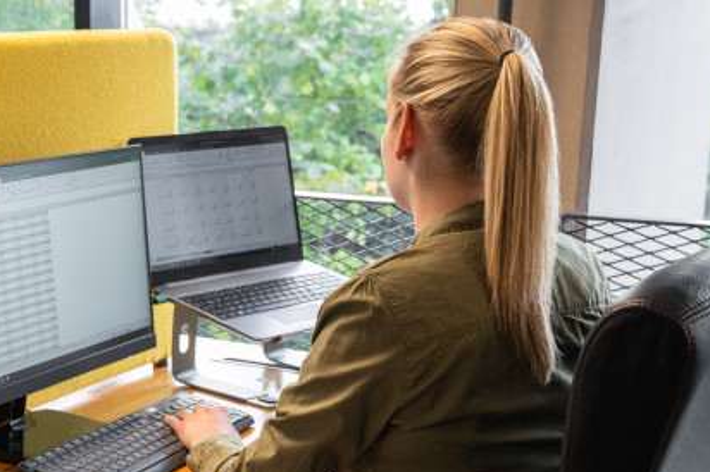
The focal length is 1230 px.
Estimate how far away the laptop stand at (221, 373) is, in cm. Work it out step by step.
Endpoints: (173, 314), (296, 376)
Real size ≈ 20.5 cm
Size in pixels = sqrt((296 - 173)^2 + (376 - 314)^2) = 138 px
Distance = focal length * real size / size in pixels = 1230 * 20.5 / 138 = 182.7 cm
